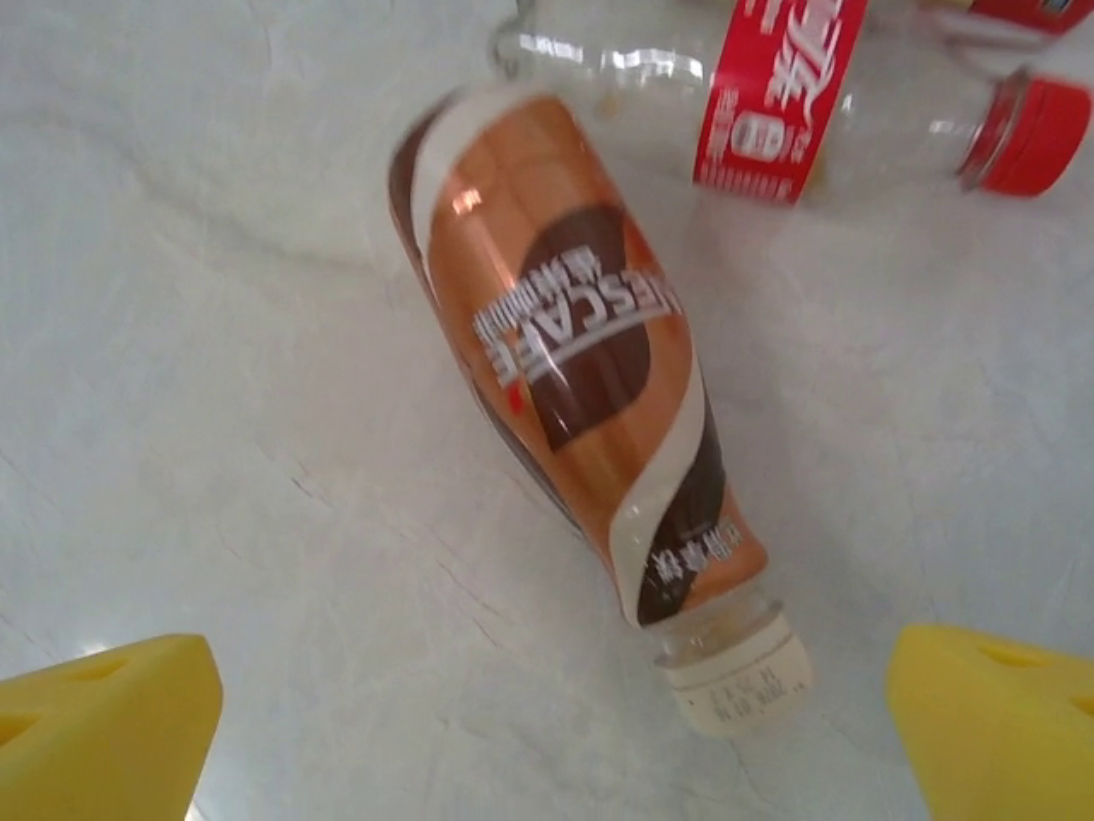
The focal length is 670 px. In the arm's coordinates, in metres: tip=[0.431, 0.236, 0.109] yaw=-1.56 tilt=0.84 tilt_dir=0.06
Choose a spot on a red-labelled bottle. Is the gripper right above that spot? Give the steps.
Red-labelled bottle: at (787, 103)
Going straight down, the gripper lands at: (568, 674)
Error right in the image ≈ 0.060 m
Error up in the image ≈ 0.134 m
Image right, in the arm's axes = (cos(yaw), sin(yaw)) = (cos(-1.56), sin(-1.56)) = (0.011, -1.000)
Image up, in the arm's axes = (-sin(yaw), cos(yaw)) = (1.000, 0.011)
Move = error right * image right + error up * image up = 0.060 * (0.011, -1.000) + 0.134 * (1.000, 0.011) = (0.135, -0.059) m
New position = tip + move = (0.431, 0.236) + (0.135, -0.059) = (0.566, 0.177) m
Length of the move = sqrt(0.135^2 + (-0.059)^2) = 0.147 m
Lined up (within 0.02 m)? 0.147 >= 0.02, so no
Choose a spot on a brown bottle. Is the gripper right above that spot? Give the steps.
Brown bottle: at (564, 360)
Going straight down, the gripper lands at: (568, 674)
Error right in the image ≈ 0.002 m
Error up in the image ≈ 0.065 m
Image right, in the arm's axes = (cos(yaw), sin(yaw)) = (cos(-1.56), sin(-1.56)) = (0.011, -1.000)
Image up, in the arm's axes = (-sin(yaw), cos(yaw)) = (1.000, 0.011)
Move = error right * image right + error up * image up = 0.002 * (0.011, -1.000) + 0.065 * (1.000, 0.011) = (0.065, -0.001) m
New position = tip + move = (0.431, 0.236) + (0.065, -0.001) = (0.496, 0.235) m
Length of the move = sqrt(0.065^2 + (-0.001)^2) = 0.065 m
Lined up (within 0.02 m)? 0.065 >= 0.02, so no
